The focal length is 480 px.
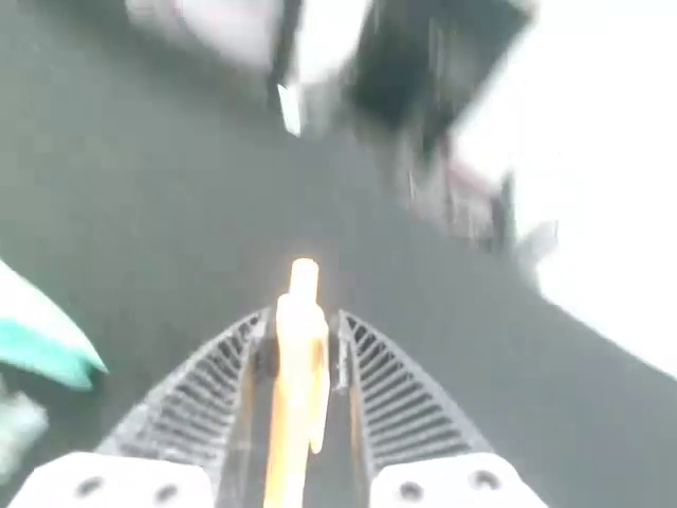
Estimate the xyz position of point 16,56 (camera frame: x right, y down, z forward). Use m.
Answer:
(-0.328, -0.197, 0.498)

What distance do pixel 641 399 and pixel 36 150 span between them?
62.2 cm

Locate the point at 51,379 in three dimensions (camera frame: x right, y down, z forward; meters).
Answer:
(-0.186, 0.088, 0.320)

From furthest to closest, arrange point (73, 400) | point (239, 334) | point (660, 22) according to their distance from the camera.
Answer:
point (660, 22)
point (73, 400)
point (239, 334)

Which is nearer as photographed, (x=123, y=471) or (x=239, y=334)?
(x=123, y=471)

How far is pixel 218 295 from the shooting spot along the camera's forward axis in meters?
0.400

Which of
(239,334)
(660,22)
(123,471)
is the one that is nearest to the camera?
(123,471)

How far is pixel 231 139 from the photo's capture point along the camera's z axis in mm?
529

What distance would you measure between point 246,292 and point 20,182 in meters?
0.211

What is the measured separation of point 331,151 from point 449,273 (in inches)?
7.86

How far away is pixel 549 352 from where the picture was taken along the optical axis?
479mm

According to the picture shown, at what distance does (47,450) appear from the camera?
29.4cm

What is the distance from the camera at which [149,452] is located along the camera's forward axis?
8.2 cm

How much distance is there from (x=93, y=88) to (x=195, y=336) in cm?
30.9

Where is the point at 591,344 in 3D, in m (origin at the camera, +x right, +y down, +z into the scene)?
(0.272, 0.103, 0.506)

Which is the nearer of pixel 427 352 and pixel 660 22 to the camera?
pixel 427 352

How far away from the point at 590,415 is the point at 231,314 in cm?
34.0

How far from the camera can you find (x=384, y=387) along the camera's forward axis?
101mm

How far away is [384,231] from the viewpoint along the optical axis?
1.692 ft

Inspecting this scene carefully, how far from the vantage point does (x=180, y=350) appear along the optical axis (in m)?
0.360

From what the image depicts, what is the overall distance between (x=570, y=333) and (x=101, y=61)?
0.589m

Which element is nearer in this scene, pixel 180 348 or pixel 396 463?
pixel 396 463

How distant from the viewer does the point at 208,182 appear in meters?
0.477
